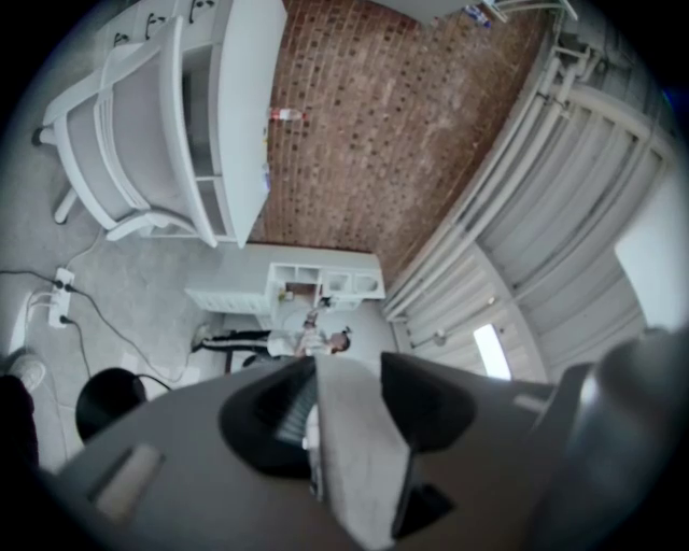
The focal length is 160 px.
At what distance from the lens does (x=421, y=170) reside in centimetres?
115.4

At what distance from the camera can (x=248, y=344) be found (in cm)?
128.1

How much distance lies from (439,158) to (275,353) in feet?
7.333

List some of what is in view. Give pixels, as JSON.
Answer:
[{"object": "shade wall", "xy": [361, 463]}]

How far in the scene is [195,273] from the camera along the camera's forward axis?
1.131 metres

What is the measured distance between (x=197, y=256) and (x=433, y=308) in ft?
9.574

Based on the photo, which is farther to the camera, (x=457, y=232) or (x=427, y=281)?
(x=427, y=281)

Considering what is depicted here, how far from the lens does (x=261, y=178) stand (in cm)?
84.5

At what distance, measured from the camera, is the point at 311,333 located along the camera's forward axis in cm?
148.5

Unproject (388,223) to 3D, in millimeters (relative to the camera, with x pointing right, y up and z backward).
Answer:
(436, 539, -1586)

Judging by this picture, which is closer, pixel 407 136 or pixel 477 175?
pixel 407 136

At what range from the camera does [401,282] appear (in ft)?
7.629

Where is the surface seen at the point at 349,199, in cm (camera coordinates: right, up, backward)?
(3.2, 66.7, -133.6)

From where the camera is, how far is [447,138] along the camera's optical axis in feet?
3.018

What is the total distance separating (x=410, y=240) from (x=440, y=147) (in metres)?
1.024

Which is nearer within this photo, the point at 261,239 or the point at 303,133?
the point at 303,133

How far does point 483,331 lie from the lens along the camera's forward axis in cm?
106.3

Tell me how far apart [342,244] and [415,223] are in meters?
0.817
